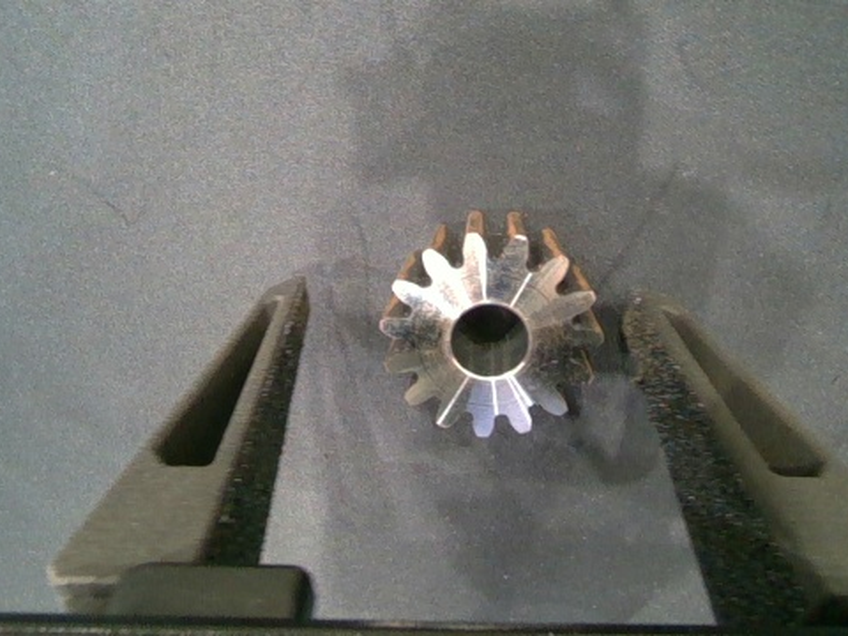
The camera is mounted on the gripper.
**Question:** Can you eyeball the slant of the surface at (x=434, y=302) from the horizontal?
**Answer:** ~13°

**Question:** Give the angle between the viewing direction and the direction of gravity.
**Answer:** ~20°

